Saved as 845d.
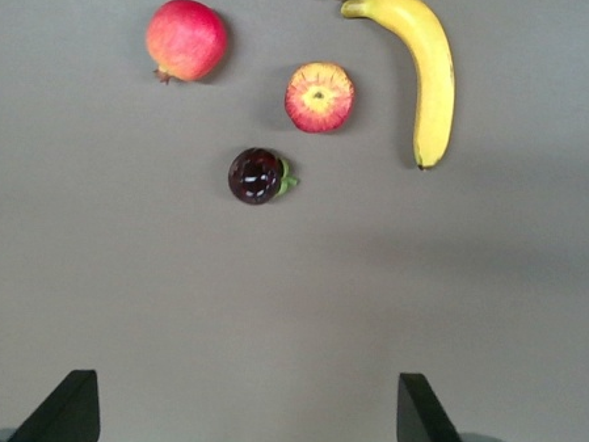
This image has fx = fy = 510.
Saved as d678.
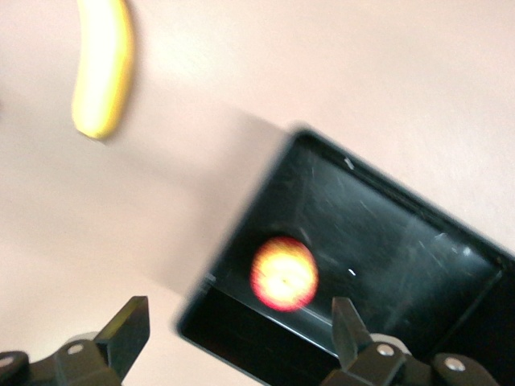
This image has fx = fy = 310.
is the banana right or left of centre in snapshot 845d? right
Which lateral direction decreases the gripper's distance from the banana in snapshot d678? left
